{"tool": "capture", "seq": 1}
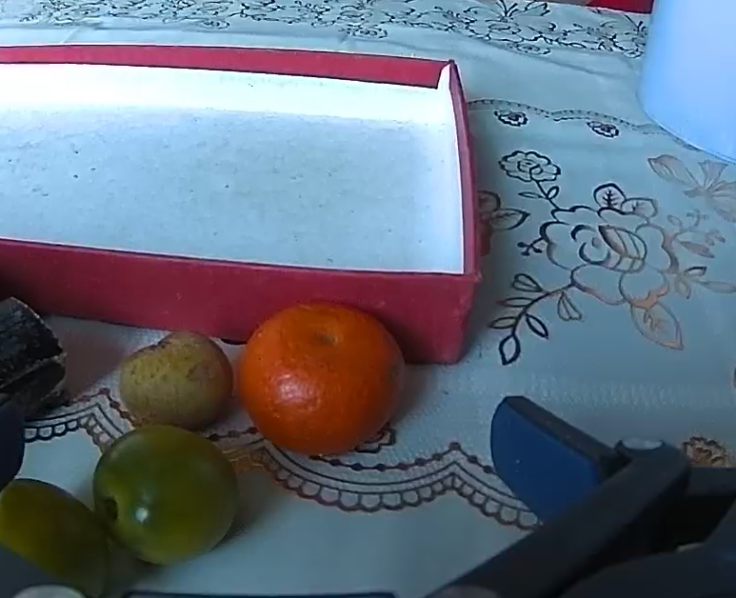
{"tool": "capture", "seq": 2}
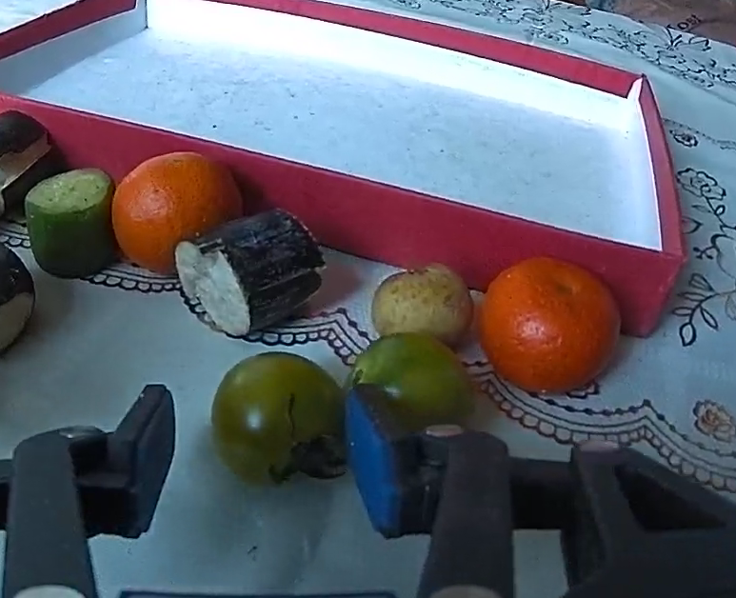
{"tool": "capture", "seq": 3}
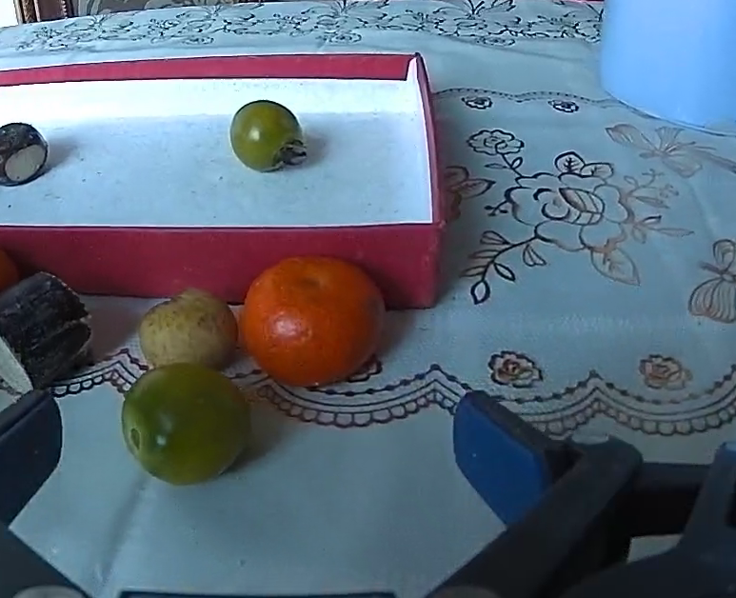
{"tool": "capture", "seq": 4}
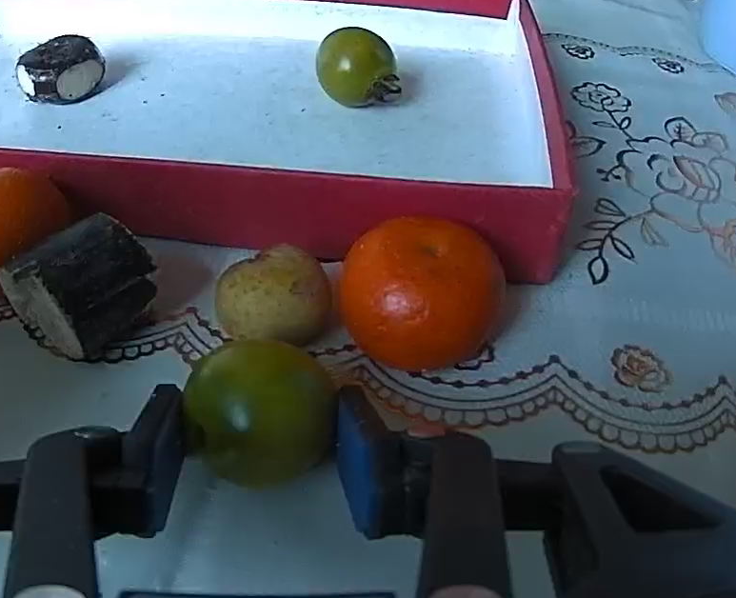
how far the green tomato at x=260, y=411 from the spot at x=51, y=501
Approx. 5.8 centimeters.

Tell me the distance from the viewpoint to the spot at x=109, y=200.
Approx. 21.1 centimeters.

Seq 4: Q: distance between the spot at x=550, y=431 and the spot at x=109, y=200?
Approx. 14.8 centimeters.

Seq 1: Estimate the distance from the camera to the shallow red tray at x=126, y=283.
Approx. 20.8 centimeters.

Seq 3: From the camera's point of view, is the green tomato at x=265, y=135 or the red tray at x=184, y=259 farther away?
The green tomato.

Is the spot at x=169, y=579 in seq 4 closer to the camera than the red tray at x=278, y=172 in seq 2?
Yes.

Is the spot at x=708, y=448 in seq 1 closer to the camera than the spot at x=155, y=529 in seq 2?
No.

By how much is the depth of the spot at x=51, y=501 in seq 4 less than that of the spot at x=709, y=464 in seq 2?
12.5 centimeters.

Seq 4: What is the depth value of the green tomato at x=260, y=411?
Approx. 12.9 centimeters.

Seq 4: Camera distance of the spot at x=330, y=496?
Approx. 16.0 centimeters.

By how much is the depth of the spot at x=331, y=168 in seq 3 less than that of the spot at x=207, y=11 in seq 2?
6.5 centimeters.

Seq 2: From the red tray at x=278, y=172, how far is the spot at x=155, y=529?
Approx. 12.6 centimeters.

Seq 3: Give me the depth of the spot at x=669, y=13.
Approx. 37.6 centimeters.

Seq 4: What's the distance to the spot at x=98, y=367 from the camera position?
Approx. 18.6 centimeters.

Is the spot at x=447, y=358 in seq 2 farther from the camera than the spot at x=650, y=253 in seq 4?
No.

